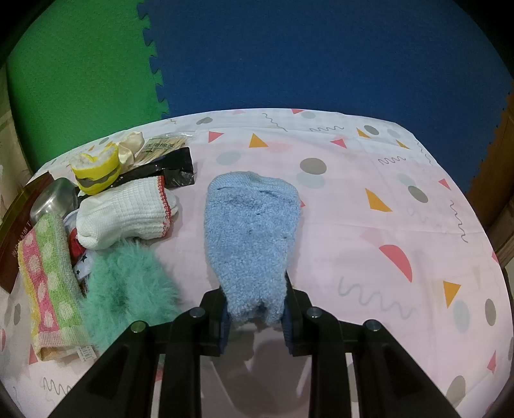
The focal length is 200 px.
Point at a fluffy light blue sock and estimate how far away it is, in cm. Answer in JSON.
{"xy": [254, 238], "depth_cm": 11.3}
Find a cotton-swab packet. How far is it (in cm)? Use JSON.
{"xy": [164, 148], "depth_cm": 24.1}
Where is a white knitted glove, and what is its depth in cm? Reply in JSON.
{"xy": [128, 212], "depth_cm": 12.6}
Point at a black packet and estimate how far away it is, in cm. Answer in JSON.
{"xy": [173, 170], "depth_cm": 19.3}
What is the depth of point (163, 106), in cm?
36.2
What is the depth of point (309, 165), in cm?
21.4
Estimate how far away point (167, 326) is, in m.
0.072
